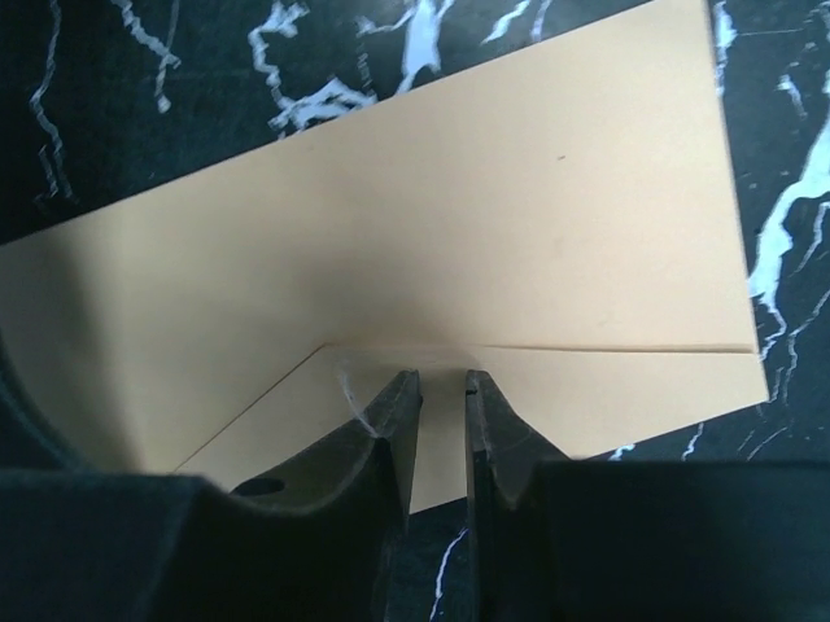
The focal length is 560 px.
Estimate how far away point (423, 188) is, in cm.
13.3
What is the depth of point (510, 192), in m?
0.134
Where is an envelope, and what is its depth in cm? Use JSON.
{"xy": [488, 227], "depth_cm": 13.7}
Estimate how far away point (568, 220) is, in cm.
13.8
